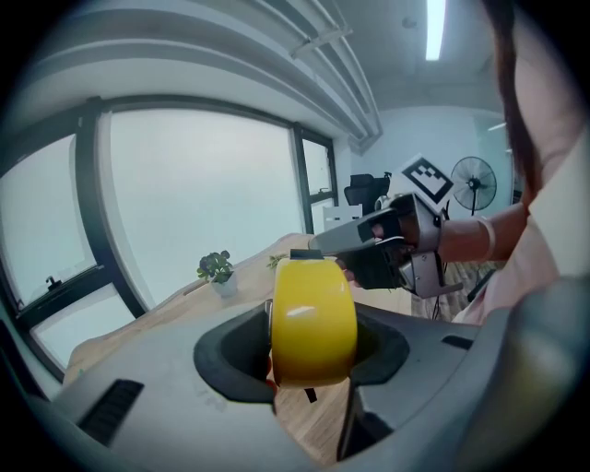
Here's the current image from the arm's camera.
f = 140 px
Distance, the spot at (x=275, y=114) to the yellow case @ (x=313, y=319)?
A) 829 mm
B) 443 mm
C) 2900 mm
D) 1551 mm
D) 1551 mm
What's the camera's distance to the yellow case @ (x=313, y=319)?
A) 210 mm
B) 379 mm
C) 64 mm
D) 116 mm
C) 64 mm
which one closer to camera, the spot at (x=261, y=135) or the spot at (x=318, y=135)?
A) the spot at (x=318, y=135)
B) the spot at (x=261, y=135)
B) the spot at (x=261, y=135)
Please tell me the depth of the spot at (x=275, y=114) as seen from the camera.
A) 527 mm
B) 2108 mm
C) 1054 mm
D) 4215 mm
C) 1054 mm
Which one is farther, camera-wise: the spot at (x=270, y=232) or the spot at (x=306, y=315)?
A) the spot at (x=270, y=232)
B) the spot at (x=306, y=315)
A) the spot at (x=270, y=232)
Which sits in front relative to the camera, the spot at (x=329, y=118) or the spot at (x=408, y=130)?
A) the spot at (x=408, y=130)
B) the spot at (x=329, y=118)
B) the spot at (x=329, y=118)
